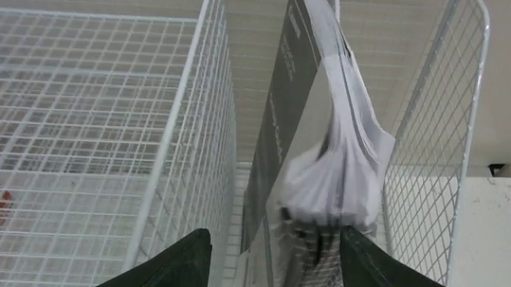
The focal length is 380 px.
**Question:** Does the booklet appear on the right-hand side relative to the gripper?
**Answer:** Yes.

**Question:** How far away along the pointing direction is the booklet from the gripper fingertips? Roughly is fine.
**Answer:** Around 3 cm.

